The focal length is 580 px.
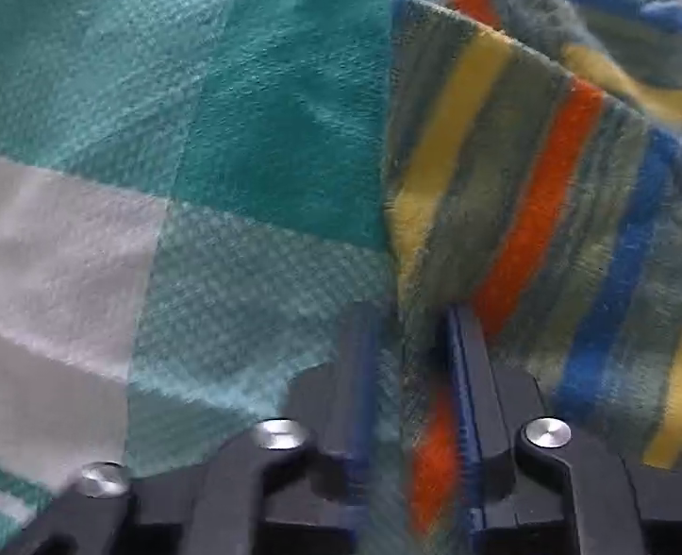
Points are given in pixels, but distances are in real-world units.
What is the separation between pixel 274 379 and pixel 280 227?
0.028m

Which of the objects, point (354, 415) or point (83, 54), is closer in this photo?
point (354, 415)

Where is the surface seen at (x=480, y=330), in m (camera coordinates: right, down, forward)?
(0.024, 0.010, 0.098)

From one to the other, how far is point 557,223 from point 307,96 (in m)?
0.056

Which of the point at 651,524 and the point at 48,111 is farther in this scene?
the point at 48,111

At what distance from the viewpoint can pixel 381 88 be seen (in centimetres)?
11.6

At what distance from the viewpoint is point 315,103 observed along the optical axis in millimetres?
114

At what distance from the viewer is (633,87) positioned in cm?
11.6

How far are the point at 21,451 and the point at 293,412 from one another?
2.30 inches

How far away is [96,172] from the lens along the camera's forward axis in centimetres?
11.0

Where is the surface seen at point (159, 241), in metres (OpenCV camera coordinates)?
(-0.035, -0.006, 0.108)

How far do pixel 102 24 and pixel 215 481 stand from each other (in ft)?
0.323

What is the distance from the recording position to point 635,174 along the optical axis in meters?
0.110

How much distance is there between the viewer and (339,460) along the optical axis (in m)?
0.075

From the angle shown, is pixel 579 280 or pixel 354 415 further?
pixel 579 280

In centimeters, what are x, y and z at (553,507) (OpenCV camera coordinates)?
(2.7, 3.1, 7.0)

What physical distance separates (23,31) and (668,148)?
0.487ft

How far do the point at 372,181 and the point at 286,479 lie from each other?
0.060m

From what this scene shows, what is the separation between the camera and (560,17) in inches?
4.63

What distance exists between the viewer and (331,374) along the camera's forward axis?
91 millimetres

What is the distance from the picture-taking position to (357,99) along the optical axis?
0.115 meters
